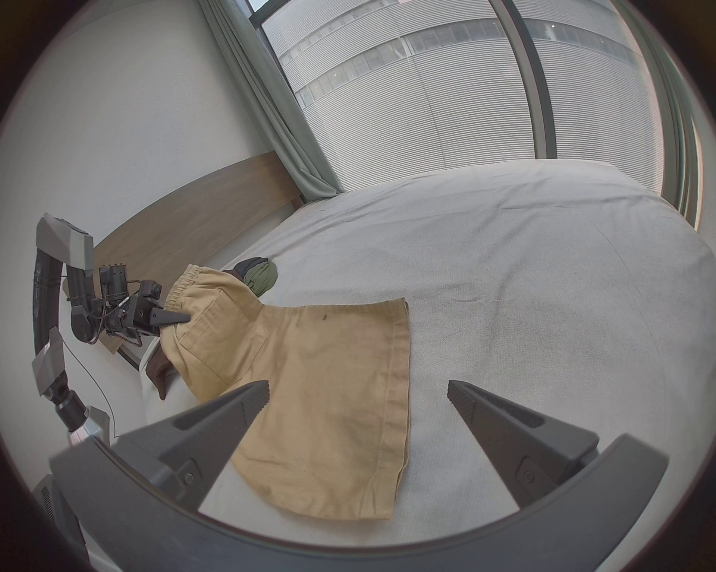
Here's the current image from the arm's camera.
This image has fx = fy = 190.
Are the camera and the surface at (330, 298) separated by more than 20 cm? yes
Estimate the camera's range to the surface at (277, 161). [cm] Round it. Depth: 117 cm.
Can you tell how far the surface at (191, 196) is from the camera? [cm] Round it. Roughly 75 cm from the viewpoint.
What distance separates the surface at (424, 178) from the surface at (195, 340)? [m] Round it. Around 1.04 m.
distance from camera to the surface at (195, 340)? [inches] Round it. It's 9 in away.
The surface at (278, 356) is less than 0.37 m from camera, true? yes
